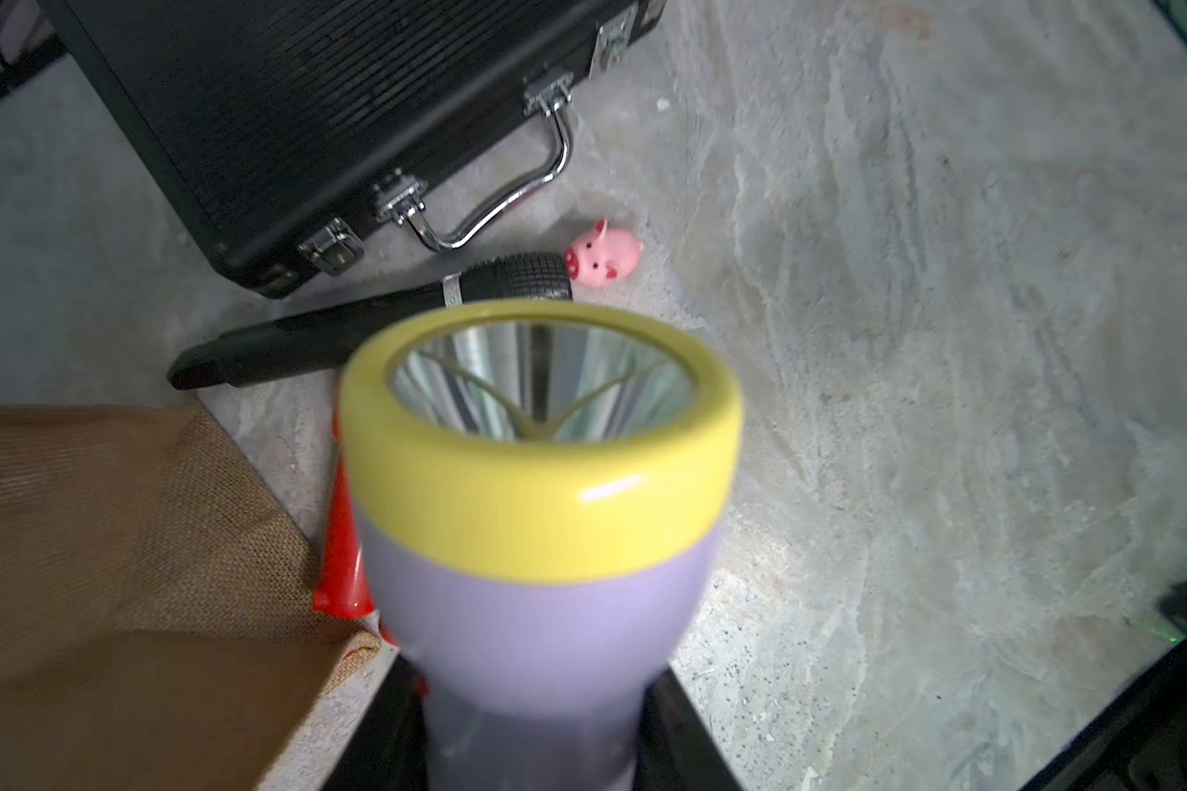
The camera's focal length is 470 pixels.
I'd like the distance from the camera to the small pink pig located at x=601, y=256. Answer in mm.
Approx. 265 mm.
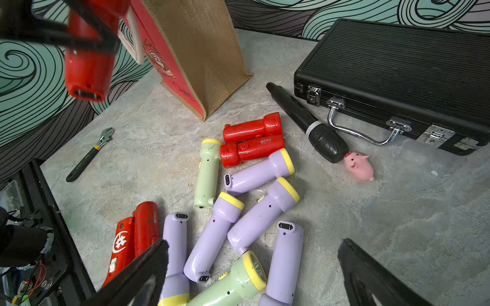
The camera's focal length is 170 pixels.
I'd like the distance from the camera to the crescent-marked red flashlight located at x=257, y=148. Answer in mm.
Approx. 326 mm.
